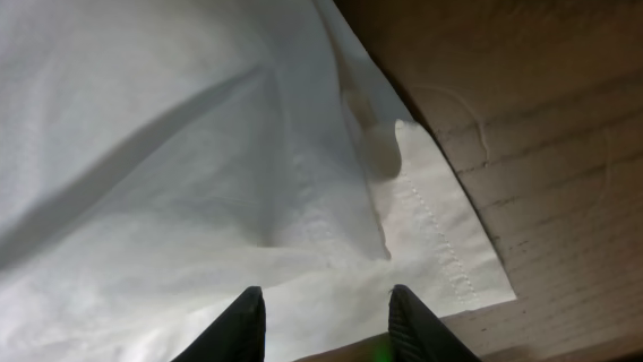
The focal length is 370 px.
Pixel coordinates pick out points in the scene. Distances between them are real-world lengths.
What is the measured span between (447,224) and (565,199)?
0.042 metres

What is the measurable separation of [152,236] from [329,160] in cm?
8.0

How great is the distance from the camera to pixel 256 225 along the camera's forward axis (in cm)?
14.2

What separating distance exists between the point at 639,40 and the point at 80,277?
222mm

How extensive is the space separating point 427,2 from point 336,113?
40 millimetres

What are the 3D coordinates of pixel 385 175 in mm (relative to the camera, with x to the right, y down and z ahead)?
(23, -2, 130)

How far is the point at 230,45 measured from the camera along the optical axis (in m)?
0.109

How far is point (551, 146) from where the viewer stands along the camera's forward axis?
0.120 meters

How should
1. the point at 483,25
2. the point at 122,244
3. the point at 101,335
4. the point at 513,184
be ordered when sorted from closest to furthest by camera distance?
1. the point at 483,25
2. the point at 513,184
3. the point at 122,244
4. the point at 101,335

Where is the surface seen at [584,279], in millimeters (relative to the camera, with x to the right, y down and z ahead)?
(110, 41, 151)

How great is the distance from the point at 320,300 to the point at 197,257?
2.28 inches

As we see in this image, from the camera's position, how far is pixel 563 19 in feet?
0.328

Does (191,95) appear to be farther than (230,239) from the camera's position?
No

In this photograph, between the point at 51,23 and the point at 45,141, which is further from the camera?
the point at 45,141

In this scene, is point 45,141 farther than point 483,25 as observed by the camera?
Yes

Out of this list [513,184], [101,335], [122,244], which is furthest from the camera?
[101,335]

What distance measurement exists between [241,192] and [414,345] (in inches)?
3.25

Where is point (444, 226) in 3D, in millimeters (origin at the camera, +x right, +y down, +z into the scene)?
(47, 18, 141)

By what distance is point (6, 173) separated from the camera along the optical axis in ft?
0.459

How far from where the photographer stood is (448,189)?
0.431ft

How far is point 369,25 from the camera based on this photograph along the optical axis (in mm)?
104

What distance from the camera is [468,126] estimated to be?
0.118 meters

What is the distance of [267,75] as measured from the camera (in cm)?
11.2
